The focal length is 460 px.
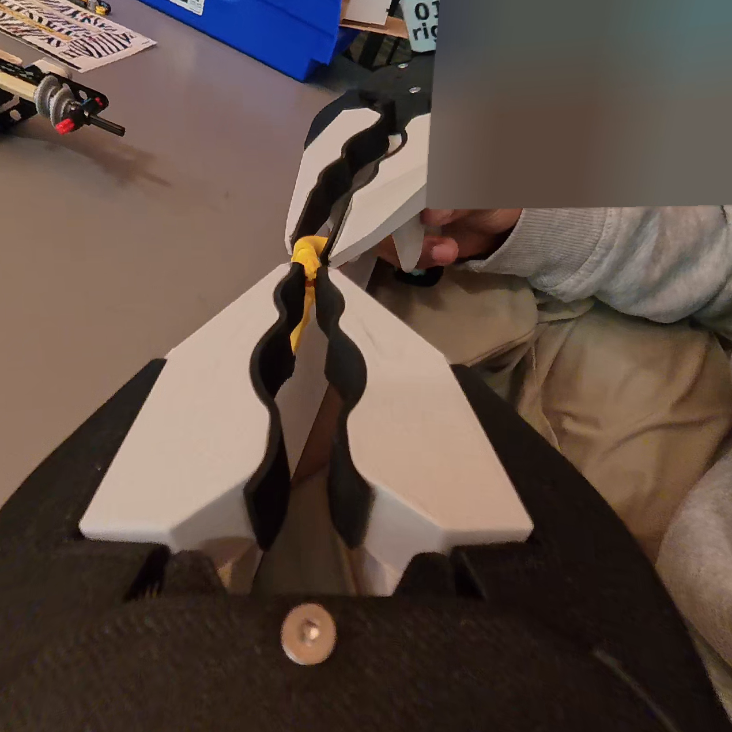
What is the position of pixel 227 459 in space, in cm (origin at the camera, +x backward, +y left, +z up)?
(-7.4, 2.3, -1.4)

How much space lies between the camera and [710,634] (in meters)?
0.27

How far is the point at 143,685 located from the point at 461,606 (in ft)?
0.11

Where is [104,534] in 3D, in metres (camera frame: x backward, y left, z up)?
(-0.063, 0.036, -0.023)

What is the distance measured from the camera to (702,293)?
1.143 ft

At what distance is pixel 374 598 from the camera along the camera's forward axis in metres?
0.06

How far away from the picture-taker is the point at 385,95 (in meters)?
0.22

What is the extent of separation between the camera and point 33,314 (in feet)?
0.53

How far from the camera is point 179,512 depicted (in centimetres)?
6.6

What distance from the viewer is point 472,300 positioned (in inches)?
13.59

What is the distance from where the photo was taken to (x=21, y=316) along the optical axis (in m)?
0.16

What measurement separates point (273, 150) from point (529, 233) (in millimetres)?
187

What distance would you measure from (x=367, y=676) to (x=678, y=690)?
3.4 cm

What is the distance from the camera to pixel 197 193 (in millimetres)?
250

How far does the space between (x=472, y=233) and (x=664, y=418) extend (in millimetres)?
227

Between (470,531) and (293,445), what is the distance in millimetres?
120

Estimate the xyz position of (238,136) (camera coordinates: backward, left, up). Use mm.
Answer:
(-312, 93, 168)
